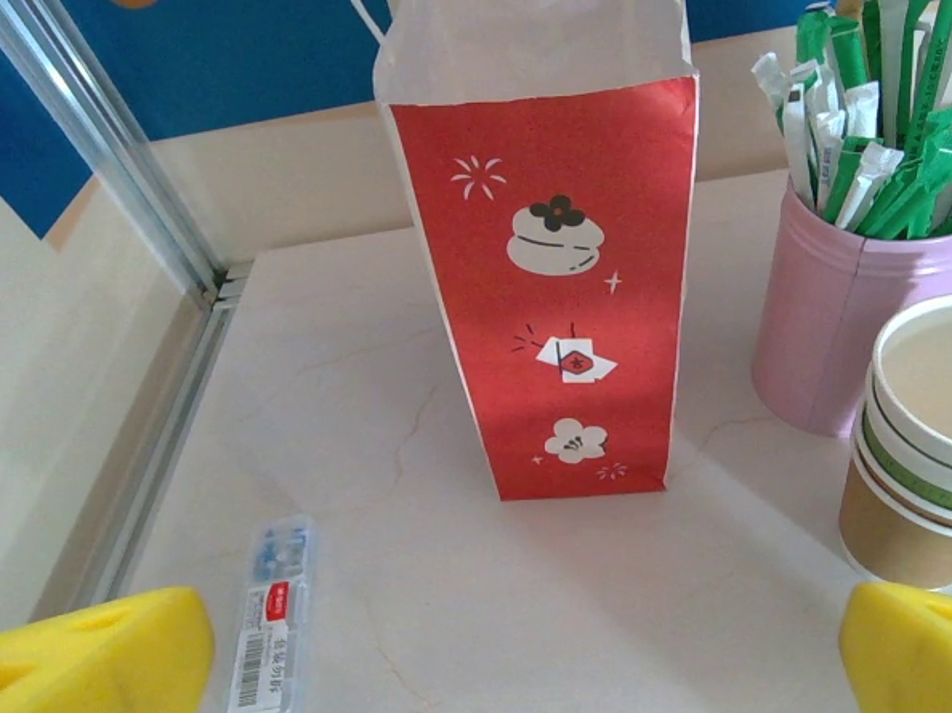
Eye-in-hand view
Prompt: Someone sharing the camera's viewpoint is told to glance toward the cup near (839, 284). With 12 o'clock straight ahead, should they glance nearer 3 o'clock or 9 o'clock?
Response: 3 o'clock

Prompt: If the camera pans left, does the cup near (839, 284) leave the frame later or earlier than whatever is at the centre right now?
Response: Earlier

